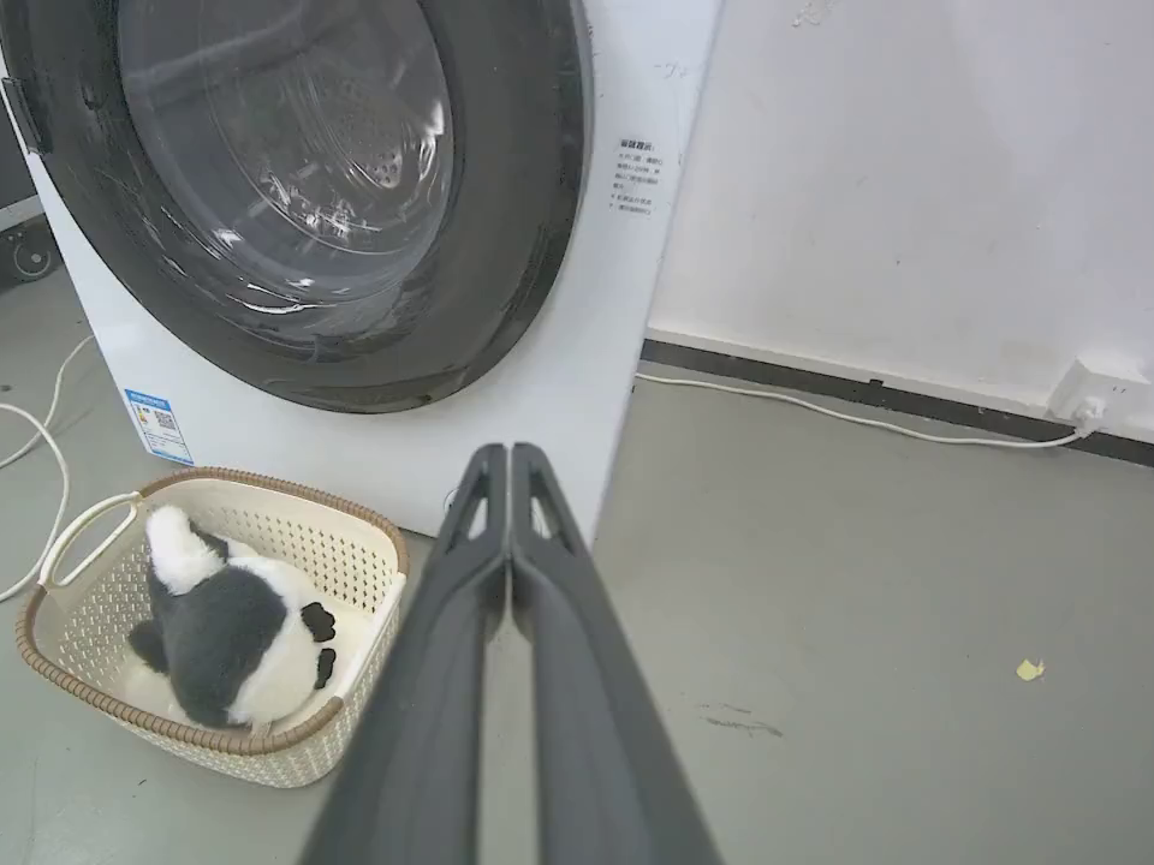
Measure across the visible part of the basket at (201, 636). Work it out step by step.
Physical size: about 25.5 cm
Edge pixels: (158, 745), (267, 477)
Size in pixels = sqrt((267 - 158)^2 + (745 - 477)^2) = 289 px
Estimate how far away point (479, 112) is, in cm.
37.8
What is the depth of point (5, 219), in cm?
113.4
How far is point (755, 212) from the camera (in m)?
0.877
